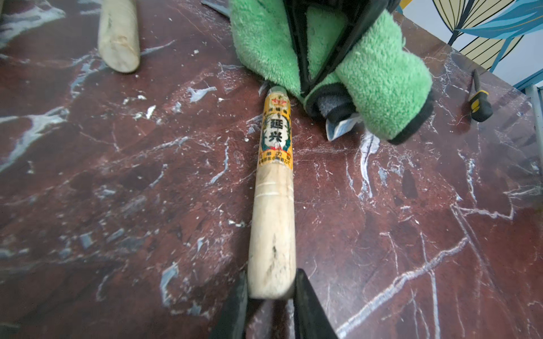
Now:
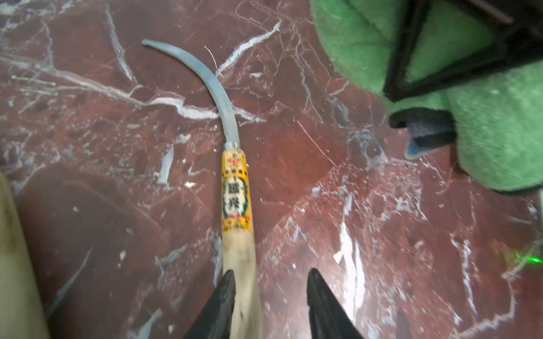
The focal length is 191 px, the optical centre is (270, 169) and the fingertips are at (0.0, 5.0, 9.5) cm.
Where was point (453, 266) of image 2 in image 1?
[458, 167]
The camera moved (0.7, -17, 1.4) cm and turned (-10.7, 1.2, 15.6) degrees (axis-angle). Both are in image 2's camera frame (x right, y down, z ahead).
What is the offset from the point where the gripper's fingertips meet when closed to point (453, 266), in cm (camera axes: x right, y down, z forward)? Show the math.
Match in image 1: (458, 167)
Lens distortion: small
Without the rotation = (458, 167) rotated by (10.7, -1.2, -15.6) degrees = (446, 80)
Shift in y = 80 - 266 = -186 px
Pixels from centre = 80 - 169 = -89 px
Depth = (focal length * move down - pixels from centre * move ahead) / shift = (191 * (-17) - (-89) * 1.4) / (-186) = (-3247 - (-124.6)) / (-186) = -3122.4 / (-186) = 16.8 cm
Right of the camera ~ 16.2 cm
Down from the camera ~ 8.1 cm
Offset = (right, down, depth) - fingertips = (16.2, 8.1, 16.8) - (0.0, 5.0, 9.5) = (16.2, 3.1, 7.3) cm
Between the fingers? no
